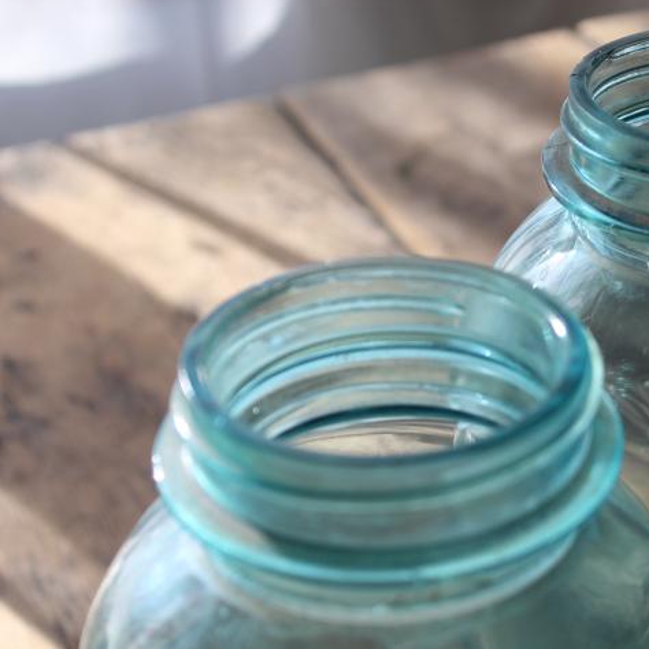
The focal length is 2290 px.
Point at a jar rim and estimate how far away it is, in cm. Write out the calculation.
Pixel: (386, 270)
Edges: (181, 364), (592, 348)
Apparent size = sqrt((592 - 181)^2 + (364 - 348)^2) = 411 px
True size: about 6.6 cm
Depth = focal length * true size / apparent size = 2290 * 6.6 / 411 = 36.8 cm
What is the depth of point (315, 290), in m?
0.384
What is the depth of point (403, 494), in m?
0.340
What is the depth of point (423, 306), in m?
0.385
